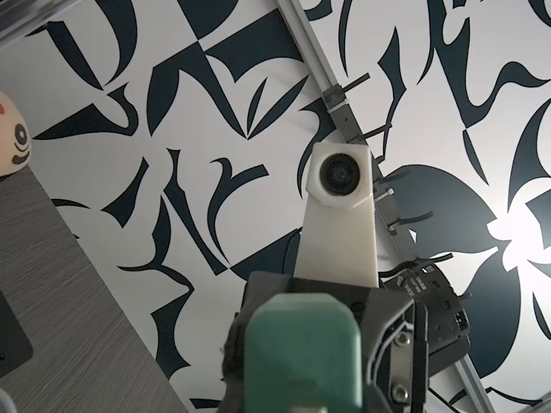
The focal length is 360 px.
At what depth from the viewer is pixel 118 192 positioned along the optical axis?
0.614m

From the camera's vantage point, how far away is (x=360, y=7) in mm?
573

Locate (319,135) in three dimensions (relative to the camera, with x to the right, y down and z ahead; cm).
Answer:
(7.8, -11.3, 60.9)

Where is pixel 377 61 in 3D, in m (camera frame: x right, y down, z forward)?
(0.172, -0.225, 0.587)

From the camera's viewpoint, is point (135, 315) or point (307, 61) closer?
point (307, 61)

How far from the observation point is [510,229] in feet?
2.097

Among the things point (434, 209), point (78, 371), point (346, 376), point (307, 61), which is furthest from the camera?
point (434, 209)

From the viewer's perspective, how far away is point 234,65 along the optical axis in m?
0.591

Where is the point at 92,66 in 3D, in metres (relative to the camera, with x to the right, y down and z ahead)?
(-0.286, -0.206, 0.584)

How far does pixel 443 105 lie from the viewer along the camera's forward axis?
60.1 centimetres

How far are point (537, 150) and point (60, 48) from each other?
81.3 centimetres

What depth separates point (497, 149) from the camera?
615 mm

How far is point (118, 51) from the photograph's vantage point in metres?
0.581

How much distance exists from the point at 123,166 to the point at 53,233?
0.140 metres

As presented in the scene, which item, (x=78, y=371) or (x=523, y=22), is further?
(x=523, y=22)

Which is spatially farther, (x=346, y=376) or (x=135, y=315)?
(x=135, y=315)

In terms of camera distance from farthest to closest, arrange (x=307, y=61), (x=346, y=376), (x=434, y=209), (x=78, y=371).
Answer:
1. (x=434, y=209)
2. (x=307, y=61)
3. (x=78, y=371)
4. (x=346, y=376)

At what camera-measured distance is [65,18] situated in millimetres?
572

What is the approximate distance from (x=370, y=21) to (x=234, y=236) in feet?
1.324

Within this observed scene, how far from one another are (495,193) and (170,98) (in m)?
0.586

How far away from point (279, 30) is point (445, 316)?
49.5 cm

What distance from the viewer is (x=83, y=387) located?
1.485 feet

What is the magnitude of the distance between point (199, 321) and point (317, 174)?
531 millimetres
